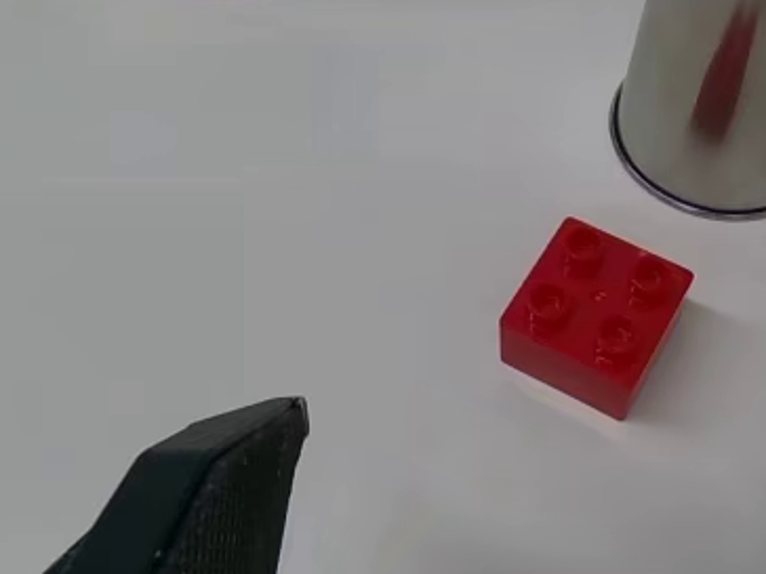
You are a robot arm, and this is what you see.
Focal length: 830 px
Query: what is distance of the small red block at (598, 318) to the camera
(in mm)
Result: 176 mm
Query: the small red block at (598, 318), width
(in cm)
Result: 3.2 cm
